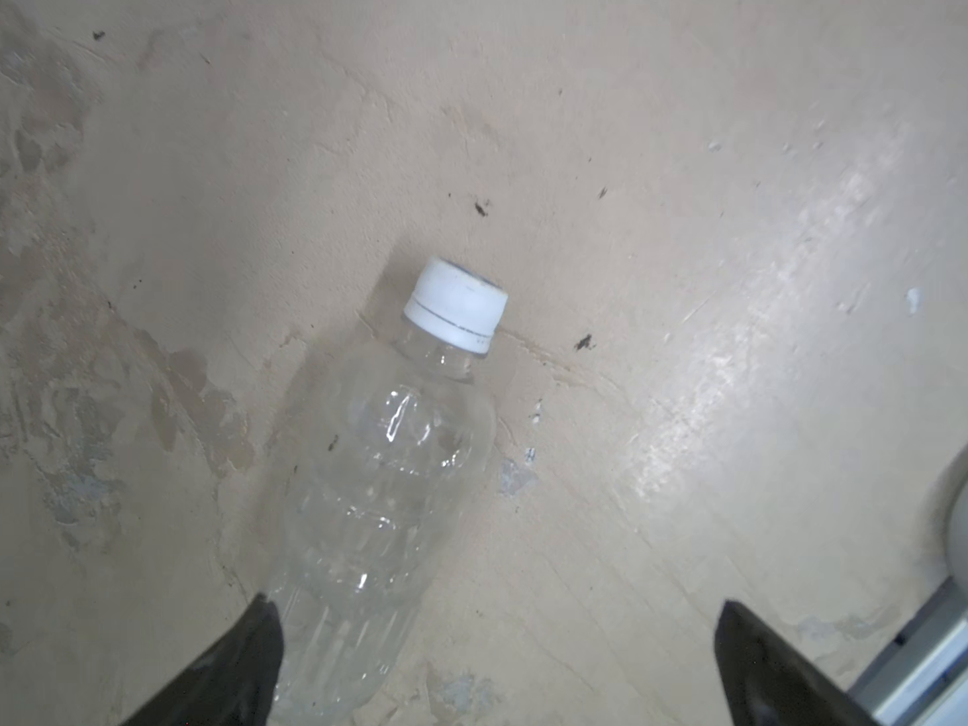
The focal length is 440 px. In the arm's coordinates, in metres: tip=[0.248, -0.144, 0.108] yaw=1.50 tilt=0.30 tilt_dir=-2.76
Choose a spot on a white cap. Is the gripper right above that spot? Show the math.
White cap: at (453, 307)
Spot straight below the gripper: (524, 445)
Error right in the image ~ -0.019 m
Error up in the image ~ 0.059 m
Image right, in the arm's axes = (cos(yaw), sin(yaw)) = (cos(1.50), sin(1.50)) = (0.071, 0.997)
Image up, in the arm's axes = (-sin(yaw), cos(yaw)) = (-0.997, 0.071)
Move = error right * image right + error up * image up = -0.019 * (0.071, 0.997) + 0.059 * (-0.997, 0.071) = (-0.060, -0.015) m
Goal = tip + move = (0.248, -0.144) + (-0.060, -0.015) = (0.188, -0.159) m
Length of the move = sqrt((-0.060)**2 + (-0.015)**2) = 0.062 m
Lined up (within 0.02 m)? 0.062 >= 0.02, so no
